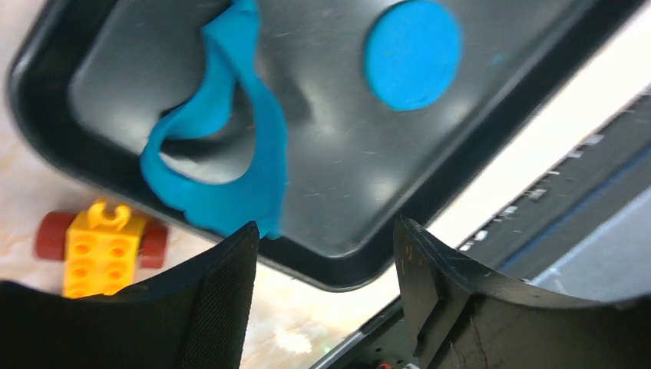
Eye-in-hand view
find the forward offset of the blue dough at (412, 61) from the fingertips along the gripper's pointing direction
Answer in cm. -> About 10.6 cm
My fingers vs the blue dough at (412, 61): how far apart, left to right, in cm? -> Right: 5.0 cm
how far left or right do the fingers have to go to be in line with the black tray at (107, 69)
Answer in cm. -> Left: 11.1 cm
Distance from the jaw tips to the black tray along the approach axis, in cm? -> About 6.6 cm
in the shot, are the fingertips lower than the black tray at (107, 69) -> Yes
